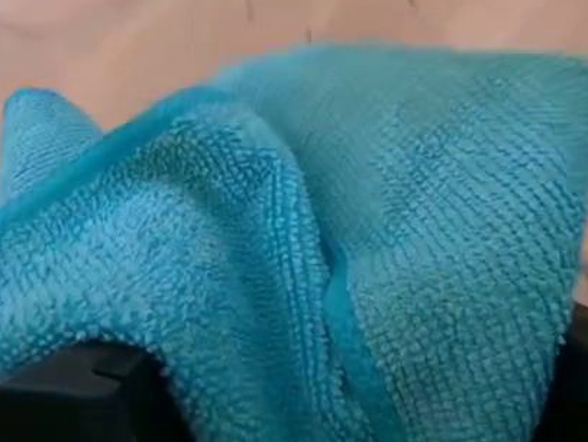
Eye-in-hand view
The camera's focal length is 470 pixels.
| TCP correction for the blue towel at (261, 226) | Left: 2 cm; up: 2 cm |
